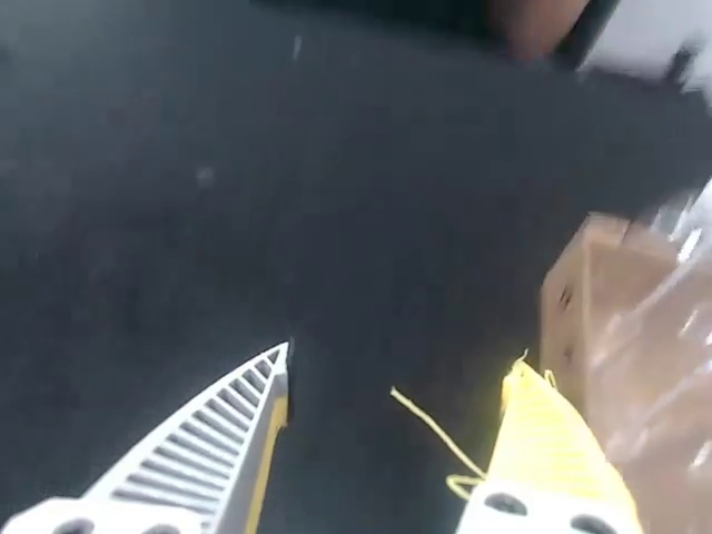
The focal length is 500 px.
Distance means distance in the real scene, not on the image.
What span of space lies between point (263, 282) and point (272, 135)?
9.8cm

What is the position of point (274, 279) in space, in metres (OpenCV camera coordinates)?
(-0.034, 0.009, 0.247)

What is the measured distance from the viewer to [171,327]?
0.231m

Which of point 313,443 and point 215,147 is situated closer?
point 313,443

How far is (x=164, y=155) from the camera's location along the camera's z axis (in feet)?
0.930

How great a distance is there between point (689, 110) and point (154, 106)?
34.1cm

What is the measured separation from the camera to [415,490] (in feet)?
0.667

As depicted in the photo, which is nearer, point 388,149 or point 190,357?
point 190,357

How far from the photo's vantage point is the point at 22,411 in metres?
0.210

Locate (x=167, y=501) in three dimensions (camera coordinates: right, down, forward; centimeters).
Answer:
(-2.7, 3.6, 7.7)

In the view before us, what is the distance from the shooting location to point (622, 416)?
0.215 m

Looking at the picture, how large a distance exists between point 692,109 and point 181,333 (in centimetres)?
34.6

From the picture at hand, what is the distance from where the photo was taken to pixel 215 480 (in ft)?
0.271

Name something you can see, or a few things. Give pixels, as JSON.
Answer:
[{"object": "box", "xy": [606, 323]}]

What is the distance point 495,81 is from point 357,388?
0.742ft

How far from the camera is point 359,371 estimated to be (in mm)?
226

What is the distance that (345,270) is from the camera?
0.252 metres
